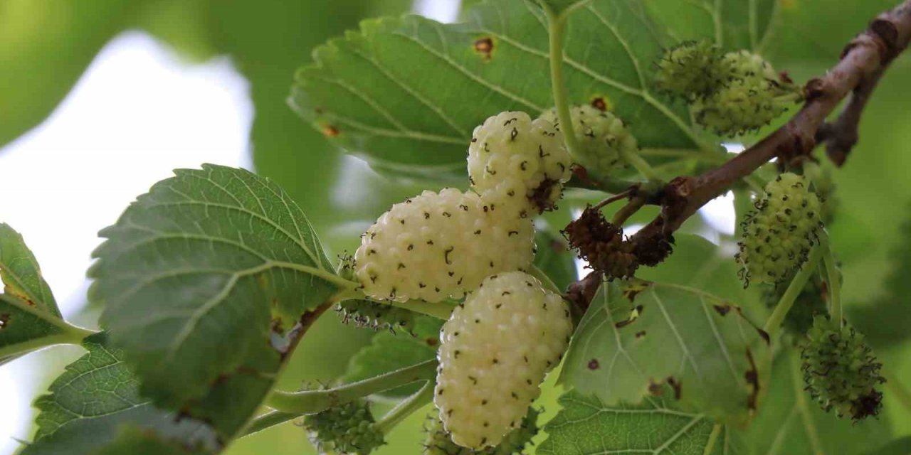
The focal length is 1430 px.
point-to-point distance pixel column 334, row 108–the leaf with brown spot at column 672, row 343 = 97 millimetres
real distance the leaf stem at column 349, row 389 to the white mulberry at column 497, row 356 = 27 millimetres
the leaf stem at column 349, row 389 distance from viewpoint = 194 millimetres
depth of the white mulberry at column 497, row 356 = 177 millimetres
depth of pixel column 602, row 356 = 176 millimetres
pixel column 602, row 356 → pixel column 618, row 63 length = 80 millimetres
nearest pick (pixel column 618, row 63, the leaf with brown spot at column 672, row 343) = The leaf with brown spot at column 672, row 343
